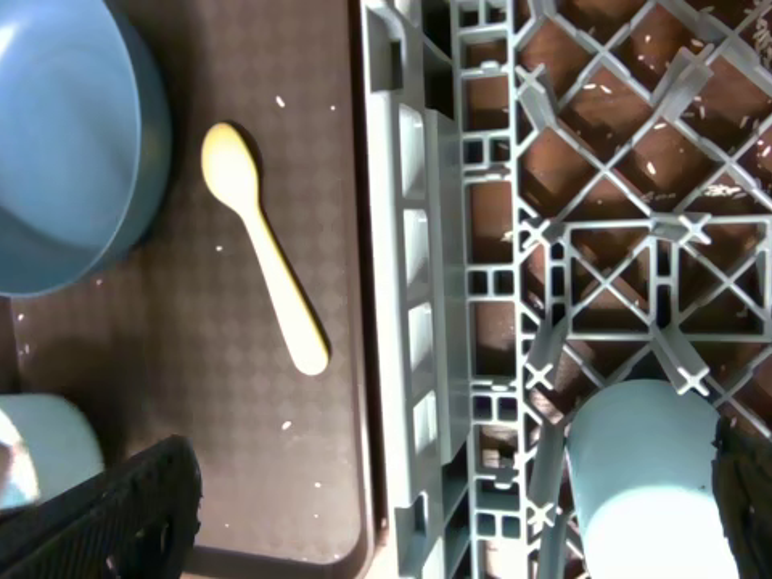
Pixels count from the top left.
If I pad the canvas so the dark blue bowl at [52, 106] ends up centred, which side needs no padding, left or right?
Right
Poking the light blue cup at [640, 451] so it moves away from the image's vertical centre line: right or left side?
Left
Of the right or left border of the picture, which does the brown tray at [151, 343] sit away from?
Right
